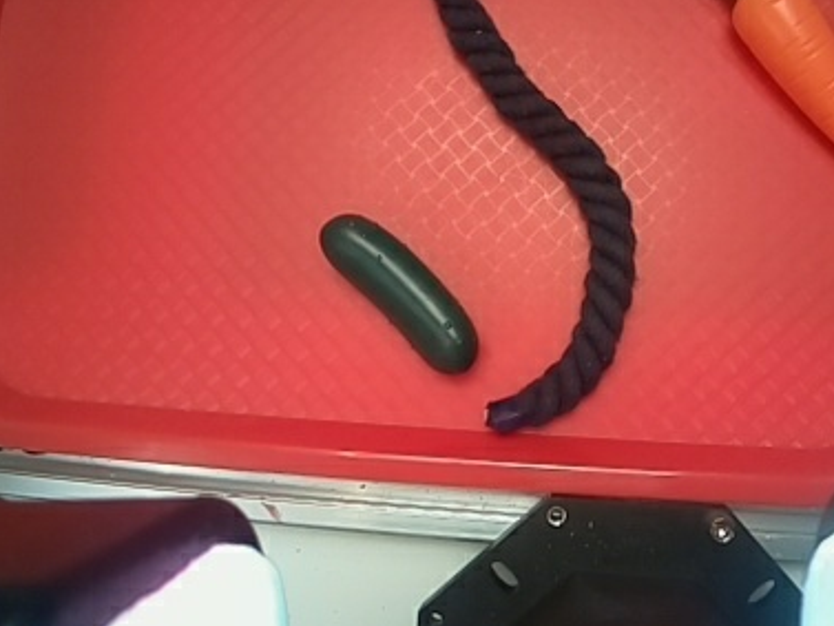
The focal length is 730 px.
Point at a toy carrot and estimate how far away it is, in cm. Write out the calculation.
Location: (810, 74)
Opposite edges: (768, 74), (832, 31)
Size in the image = √((832 − 768)² + (74 − 31)²) = 77 px
Physical size ≈ 2.8 cm
Depth = focal length × physical size / size in the image = 730 × 2.8 / 77 = 26.5 cm
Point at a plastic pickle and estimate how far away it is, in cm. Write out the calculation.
Location: (401, 295)
Opposite edges: (334, 219), (472, 362)
Size in the image = √((472 − 334)² + (362 − 219)²) = 199 px
Physical size ≈ 7.5 cm
Depth = focal length × physical size / size in the image = 730 × 7.5 / 199 = 27.5 cm
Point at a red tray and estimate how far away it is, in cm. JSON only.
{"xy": [180, 423], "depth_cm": 28.1}
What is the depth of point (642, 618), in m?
0.23
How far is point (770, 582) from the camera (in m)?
0.26
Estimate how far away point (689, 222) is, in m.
0.29
